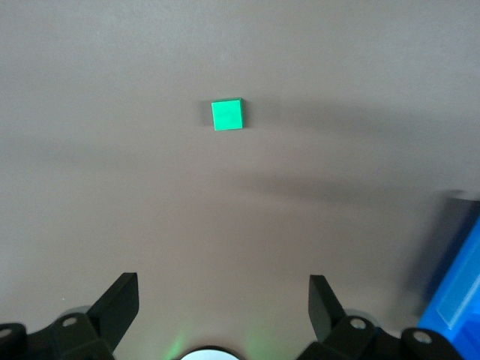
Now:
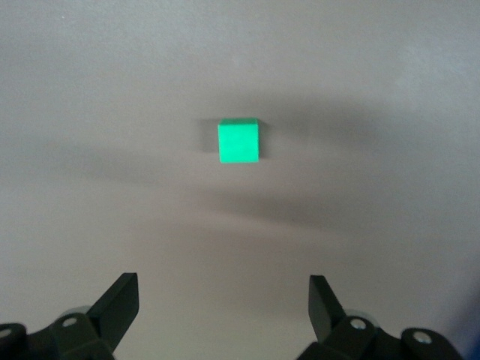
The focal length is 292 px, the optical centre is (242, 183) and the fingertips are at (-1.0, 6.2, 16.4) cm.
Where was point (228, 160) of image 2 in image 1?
[220, 128]
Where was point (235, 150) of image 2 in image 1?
[225, 121]
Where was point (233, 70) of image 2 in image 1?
[221, 63]
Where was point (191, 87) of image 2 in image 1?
[190, 77]
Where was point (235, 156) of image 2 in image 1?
[225, 124]
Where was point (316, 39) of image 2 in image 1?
[279, 36]
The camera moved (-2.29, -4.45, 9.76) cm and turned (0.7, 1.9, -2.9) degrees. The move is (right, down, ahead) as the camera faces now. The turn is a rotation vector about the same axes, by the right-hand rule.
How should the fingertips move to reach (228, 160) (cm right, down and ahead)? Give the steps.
In image 1: (220, 128)
Lens distortion: small
With the camera's turn undone = (220, 128) rotated by (-0.7, -1.9, 2.9) degrees = (213, 130)
Shift in y = 130 − 160 = -30 px
Pixels from centre = 130 − 183 = -53 px
Depth = (focal length × move down − pixels from centre × move ahead) ÷ shift = (292 × (-4.45) − (-53) × 9.76) ÷ (-30) = (-1299.4 − (-517.28)) ÷ (-30) = -782.12 ÷ (-30) = 26.1 cm
Right of the camera = (x − centre x) × depth ÷ focal length = (228 − 242) × 26.1 ÷ 292 = -1.3 cm
Down from the camera = (y − centre y) × depth ÷ focal length = (160 − 183) × 26.1 ÷ 292 = -2.1 cm
From the fingertips = (right, down, depth) − fingertips = (-1.3, -2.1, 26.1) − (-1.0, 6.2, 16.4) = (-0.3, -8.3, 9.7) cm
If I closed now, would that point be between the fingertips? no
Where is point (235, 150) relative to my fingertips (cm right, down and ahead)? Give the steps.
In image 1: (225, 121)
Lens distortion: small, but the shift is too small to rely on once the turn is undone
Depth by eye ≈ 25.7 cm
Right of the camera = (x − centre x) × depth ÷ focal length = (235 − 242) × 25.7 ÷ 292 = -0.6 cm
Down from the camera = (y − centre y) × depth ÷ focal length = (150 − 183) × 25.7 ÷ 292 = -2.9 cm
From the fingertips = (right, down, depth) − fingertips = (-0.6, -2.9, 25.7) − (-1.0, 6.2, 16.4) = (0.4, -9.1, 9.3) cm
If I closed now, would that point be between the fingertips? no
